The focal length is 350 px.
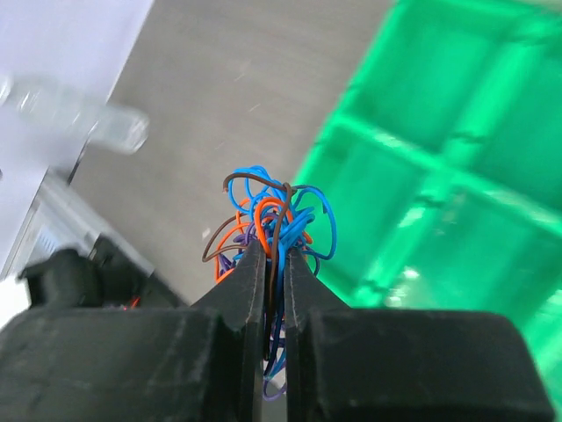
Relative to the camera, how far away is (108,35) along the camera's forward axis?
2.040ft

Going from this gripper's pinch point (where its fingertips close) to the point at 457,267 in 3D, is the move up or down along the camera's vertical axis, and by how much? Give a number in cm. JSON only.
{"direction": "down", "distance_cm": 4.0}

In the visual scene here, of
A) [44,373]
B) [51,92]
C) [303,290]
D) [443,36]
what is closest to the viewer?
[44,373]

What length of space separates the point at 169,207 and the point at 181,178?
4.8cm

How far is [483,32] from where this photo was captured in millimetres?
349

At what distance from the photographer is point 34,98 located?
1.380 feet

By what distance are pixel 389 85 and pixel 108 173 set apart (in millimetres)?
478

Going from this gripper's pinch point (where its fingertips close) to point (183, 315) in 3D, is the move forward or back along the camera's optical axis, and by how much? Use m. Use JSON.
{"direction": "back", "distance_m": 0.112}

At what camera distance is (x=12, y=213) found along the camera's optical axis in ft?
2.17

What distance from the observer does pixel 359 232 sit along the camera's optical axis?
39.4cm

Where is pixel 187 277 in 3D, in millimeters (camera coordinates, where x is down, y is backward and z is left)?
(97, -499, 138)

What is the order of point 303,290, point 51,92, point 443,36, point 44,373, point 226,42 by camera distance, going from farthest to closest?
point 226,42
point 51,92
point 443,36
point 303,290
point 44,373

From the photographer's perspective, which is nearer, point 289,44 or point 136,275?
point 289,44

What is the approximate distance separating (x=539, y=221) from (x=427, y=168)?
9.1 centimetres

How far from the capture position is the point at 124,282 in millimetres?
503

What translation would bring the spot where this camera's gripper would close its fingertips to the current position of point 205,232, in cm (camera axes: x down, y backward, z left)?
(1.3, -34.3, 10.7)

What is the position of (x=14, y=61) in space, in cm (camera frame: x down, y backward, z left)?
(-23.6, -53.8, 42.3)

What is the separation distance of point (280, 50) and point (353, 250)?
0.933 ft

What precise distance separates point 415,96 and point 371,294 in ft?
0.74

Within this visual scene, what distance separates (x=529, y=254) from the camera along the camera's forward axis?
322 millimetres

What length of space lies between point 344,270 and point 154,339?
0.38 metres

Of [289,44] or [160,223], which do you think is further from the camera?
[160,223]

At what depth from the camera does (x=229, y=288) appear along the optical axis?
0.09 metres

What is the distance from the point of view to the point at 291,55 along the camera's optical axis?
1.500ft

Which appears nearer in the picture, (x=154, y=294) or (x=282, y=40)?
(x=282, y=40)

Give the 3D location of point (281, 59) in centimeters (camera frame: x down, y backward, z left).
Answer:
(-20.4, -46.3, 0.1)

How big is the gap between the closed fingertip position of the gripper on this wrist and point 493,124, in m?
0.24
